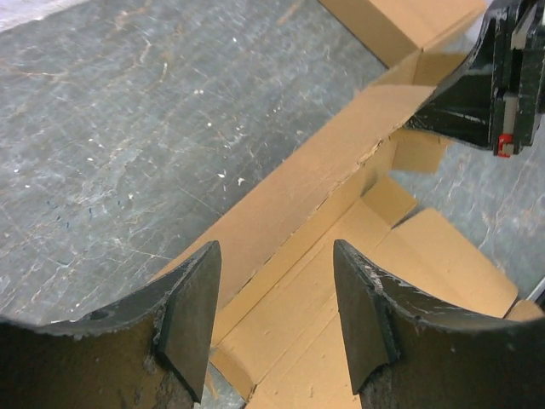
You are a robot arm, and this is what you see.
Operator: Which of these is closer to the viewer: the spot at (467, 377) or the spot at (197, 375)?
Robot: The spot at (467, 377).
Operator: distance from camera to the spot at (313, 143)?
Robot: 26cm.
Operator: Give an estimate of the distance between the spot at (245, 205) and the spot at (467, 377).
Robot: 21cm.
Operator: What's the camera's distance to the spot at (245, 205)?
Robot: 25cm.
Operator: Please estimate how far the spot at (313, 143) lies from the spot at (169, 164).
Robot: 23cm.
